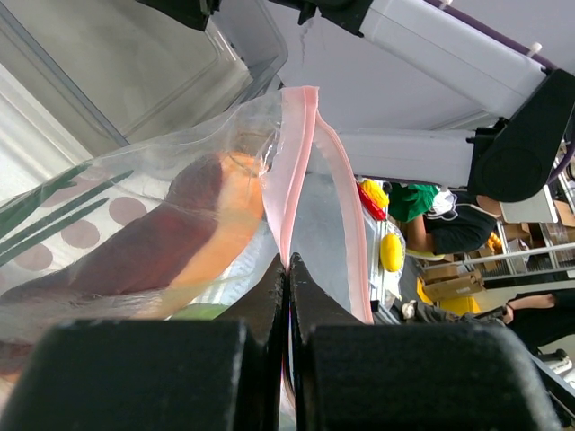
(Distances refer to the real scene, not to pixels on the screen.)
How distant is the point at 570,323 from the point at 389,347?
3079 mm

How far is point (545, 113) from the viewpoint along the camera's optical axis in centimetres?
33.3

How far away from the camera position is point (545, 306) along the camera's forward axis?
96.02 inches

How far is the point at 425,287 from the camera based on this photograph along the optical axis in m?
4.121

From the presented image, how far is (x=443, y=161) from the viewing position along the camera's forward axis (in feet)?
1.320

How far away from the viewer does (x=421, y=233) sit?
5.253 feet

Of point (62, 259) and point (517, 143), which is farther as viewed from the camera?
point (517, 143)

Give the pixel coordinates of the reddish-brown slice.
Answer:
[171,238]

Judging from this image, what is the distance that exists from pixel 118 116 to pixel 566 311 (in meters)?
3.021

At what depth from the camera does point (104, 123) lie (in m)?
0.395

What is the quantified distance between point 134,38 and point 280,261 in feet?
1.508

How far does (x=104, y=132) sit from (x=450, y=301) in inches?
172.34

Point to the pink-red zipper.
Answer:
[300,153]

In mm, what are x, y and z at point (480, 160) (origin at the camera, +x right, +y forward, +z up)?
(209, 376, 57)

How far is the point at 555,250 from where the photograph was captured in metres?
3.232

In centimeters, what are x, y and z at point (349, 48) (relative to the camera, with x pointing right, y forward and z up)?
(11.9, 67.7, 32.1)

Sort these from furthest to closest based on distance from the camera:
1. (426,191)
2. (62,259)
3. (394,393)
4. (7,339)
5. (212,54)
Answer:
1. (426,191)
2. (212,54)
3. (62,259)
4. (7,339)
5. (394,393)

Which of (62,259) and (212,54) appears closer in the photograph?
(62,259)

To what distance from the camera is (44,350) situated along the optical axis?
0.032m
